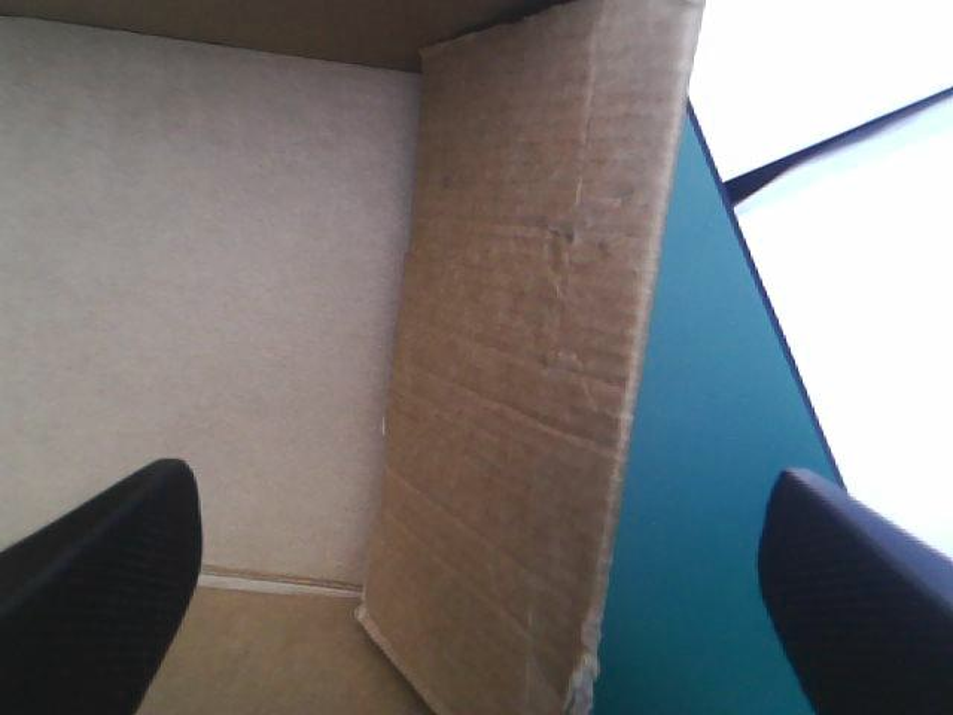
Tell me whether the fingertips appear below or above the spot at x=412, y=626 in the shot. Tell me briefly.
In the shot, the fingertips are above the spot at x=412, y=626.
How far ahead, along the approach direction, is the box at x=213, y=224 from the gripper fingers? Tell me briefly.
Looking down the gripper's axis, the fingertips are behind the box at x=213, y=224 by 0.145 meters.
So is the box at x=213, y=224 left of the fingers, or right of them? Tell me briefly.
To center on the box at x=213, y=224, the arm must translate left.
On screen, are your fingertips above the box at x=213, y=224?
No.
